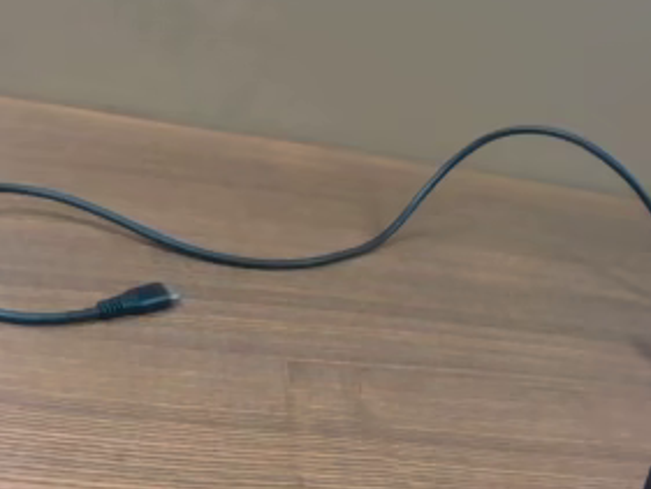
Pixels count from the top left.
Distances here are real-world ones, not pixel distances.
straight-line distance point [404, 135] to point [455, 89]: 5.7 centimeters.
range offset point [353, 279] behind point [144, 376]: 11.6 centimeters.
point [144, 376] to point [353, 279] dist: 16.0 centimeters.
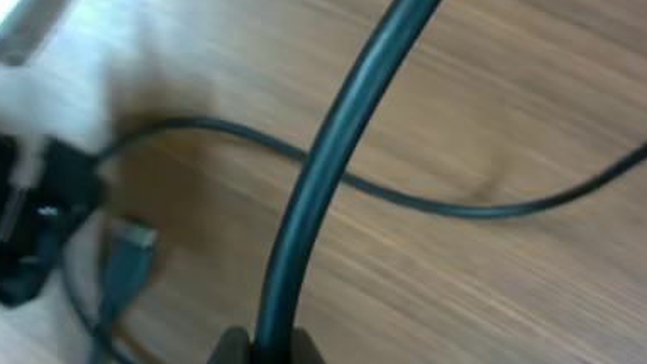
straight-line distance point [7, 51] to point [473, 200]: 22.0 centimeters.
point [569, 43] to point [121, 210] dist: 24.6 centimeters.
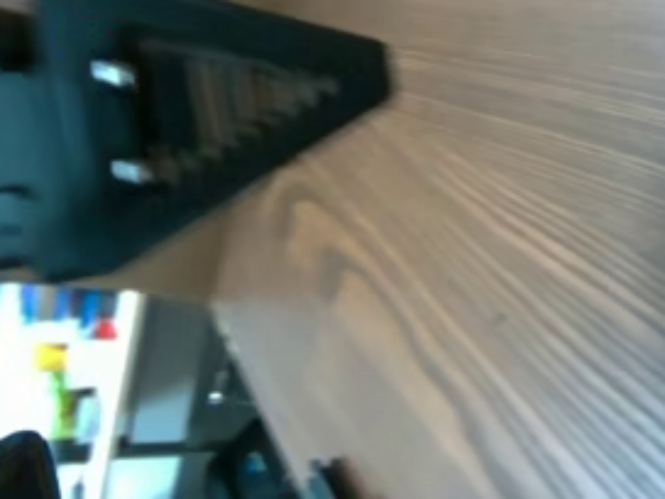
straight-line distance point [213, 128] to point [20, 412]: 237.7 centimeters.
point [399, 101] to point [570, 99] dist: 18.3 centimeters.
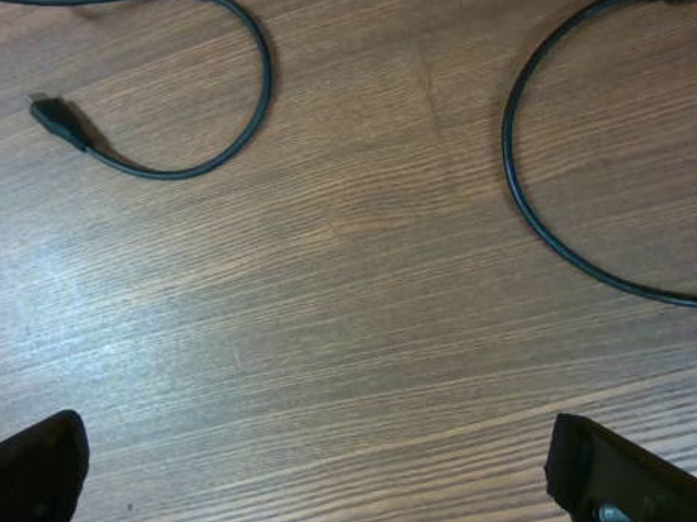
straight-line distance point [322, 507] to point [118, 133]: 26.5 centimeters.
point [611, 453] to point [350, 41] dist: 27.5 centimeters.
